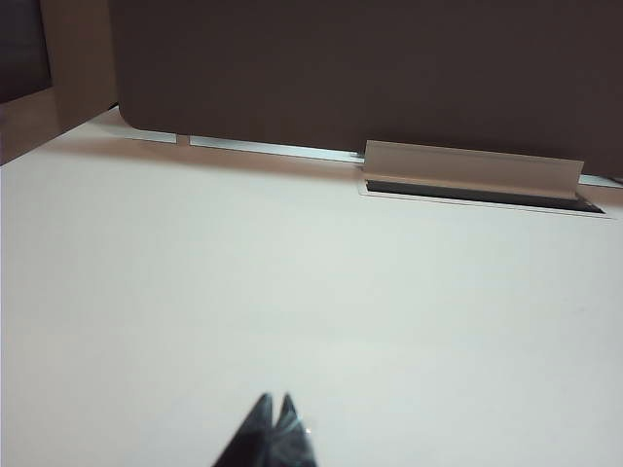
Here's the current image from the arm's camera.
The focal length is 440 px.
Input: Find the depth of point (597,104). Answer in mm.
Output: Depth: 730 millimetres.
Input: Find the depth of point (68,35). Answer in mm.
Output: Depth: 1653 millimetres.
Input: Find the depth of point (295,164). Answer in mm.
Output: Depth: 760 millimetres.
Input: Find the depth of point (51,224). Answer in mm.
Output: Depth: 492 millimetres.
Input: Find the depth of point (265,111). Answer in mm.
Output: Depth: 748 millimetres.
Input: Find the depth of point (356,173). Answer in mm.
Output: Depth: 750 millimetres.
